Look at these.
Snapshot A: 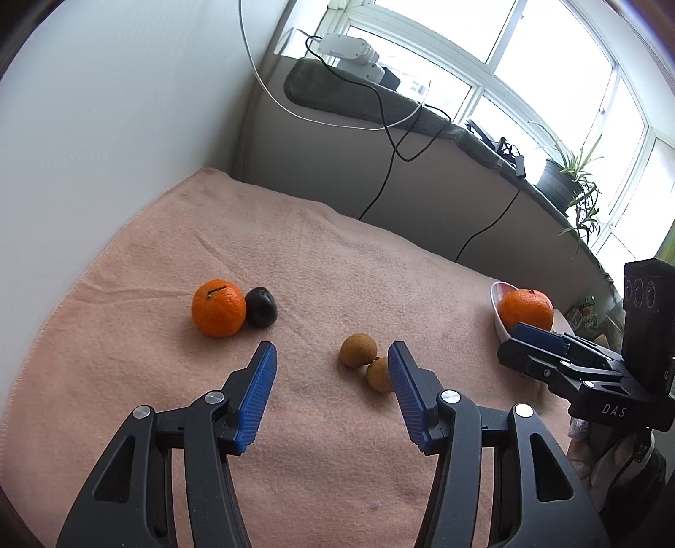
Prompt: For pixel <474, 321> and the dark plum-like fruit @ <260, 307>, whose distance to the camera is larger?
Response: Pixel <474, 321>

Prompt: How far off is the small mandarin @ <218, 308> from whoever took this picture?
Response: Roughly 0.142 meters

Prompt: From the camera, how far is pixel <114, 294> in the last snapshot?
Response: Roughly 0.132 meters

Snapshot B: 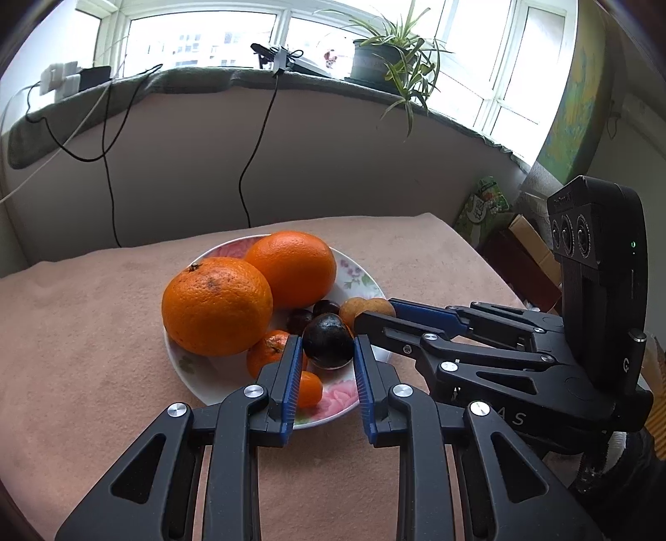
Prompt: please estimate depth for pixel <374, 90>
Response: Roughly 0.366 meters

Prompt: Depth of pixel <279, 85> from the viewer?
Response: Roughly 0.296 meters

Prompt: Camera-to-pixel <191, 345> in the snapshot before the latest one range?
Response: Roughly 0.140 meters

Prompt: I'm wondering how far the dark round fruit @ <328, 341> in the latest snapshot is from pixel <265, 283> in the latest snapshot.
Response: Roughly 0.065 meters

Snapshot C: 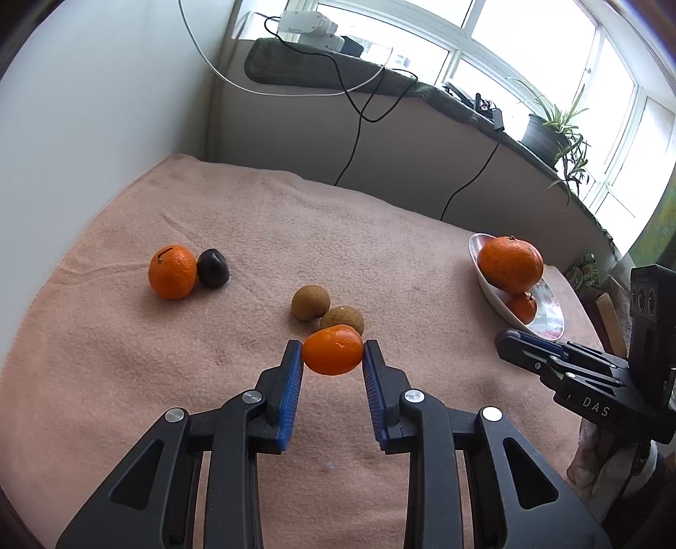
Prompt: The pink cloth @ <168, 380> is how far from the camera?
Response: Roughly 0.116 meters

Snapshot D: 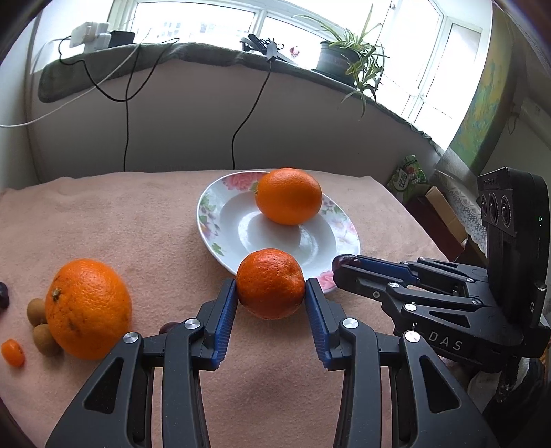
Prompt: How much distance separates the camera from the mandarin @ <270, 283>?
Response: Roughly 0.100 meters

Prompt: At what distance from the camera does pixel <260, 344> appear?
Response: Roughly 0.146 meters

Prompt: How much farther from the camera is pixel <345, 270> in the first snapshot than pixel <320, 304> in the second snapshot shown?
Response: 0.044 meters

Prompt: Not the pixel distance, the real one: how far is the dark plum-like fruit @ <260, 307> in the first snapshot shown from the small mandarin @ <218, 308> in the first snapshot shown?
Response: Roughly 0.031 meters

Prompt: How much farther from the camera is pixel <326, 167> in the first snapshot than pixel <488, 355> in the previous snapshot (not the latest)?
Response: 0.218 meters

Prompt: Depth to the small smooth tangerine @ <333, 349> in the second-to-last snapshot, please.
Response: Roughly 0.107 meters

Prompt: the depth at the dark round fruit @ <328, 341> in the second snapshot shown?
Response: Roughly 0.109 meters

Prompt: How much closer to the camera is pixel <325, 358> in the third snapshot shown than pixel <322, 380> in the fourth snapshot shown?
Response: 0.025 meters

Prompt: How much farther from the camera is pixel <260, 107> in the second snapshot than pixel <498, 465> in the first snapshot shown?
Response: 0.258 meters

